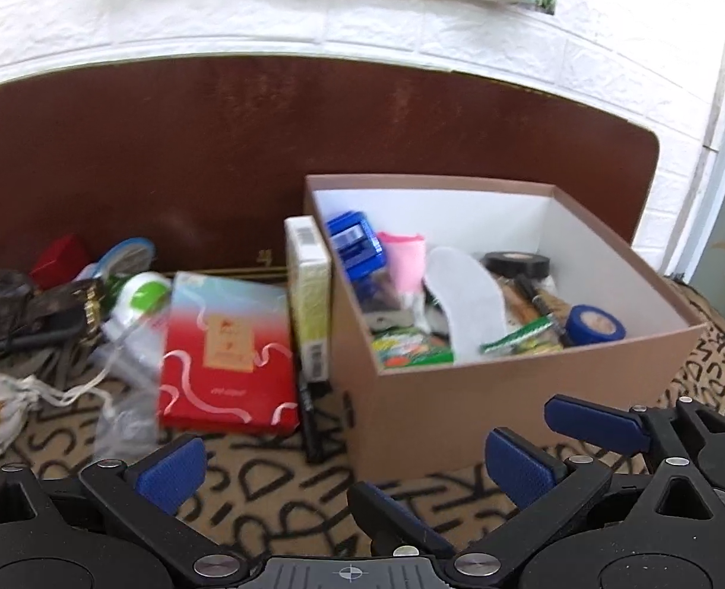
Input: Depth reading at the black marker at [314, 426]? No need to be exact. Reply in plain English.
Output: From the lens, the black marker at [314, 426] is about 309 mm away.
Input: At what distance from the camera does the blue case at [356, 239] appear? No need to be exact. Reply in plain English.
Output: The photo places the blue case at [356, 239] at a depth of 403 mm.
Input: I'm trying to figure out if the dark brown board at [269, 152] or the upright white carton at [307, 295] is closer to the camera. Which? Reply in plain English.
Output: Comparing the dark brown board at [269, 152] and the upright white carton at [307, 295], the smaller distance from the camera belongs to the upright white carton.
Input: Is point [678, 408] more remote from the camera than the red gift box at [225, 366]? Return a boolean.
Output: False
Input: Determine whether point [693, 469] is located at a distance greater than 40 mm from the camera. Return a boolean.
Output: True
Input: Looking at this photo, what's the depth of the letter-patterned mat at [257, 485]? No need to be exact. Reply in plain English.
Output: The z-distance from the camera to the letter-patterned mat at [257, 485] is 269 mm.
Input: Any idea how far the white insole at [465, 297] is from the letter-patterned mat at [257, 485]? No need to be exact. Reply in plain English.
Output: The white insole at [465, 297] and the letter-patterned mat at [257, 485] are 238 mm apart.
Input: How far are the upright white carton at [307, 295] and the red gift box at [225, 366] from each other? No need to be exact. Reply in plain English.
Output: Measured in 3D, the distance from the upright white carton at [307, 295] to the red gift box at [225, 366] is 81 mm.
